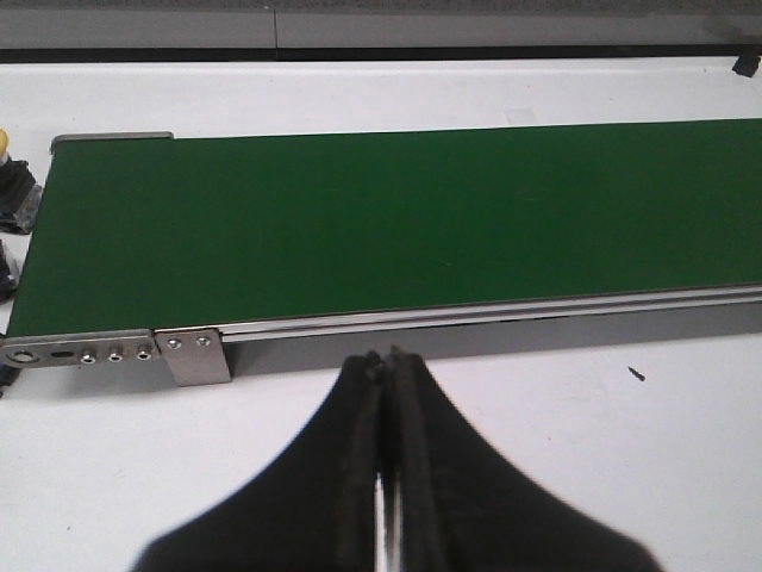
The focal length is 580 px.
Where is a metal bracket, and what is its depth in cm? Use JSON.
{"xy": [192, 353], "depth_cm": 33.9}
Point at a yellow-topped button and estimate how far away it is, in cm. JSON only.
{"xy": [10, 179], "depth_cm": 40.4}
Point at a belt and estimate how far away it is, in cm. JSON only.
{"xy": [393, 219], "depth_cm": 37.7}
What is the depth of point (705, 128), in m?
0.451
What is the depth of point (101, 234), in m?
0.353
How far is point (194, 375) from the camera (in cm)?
36.2
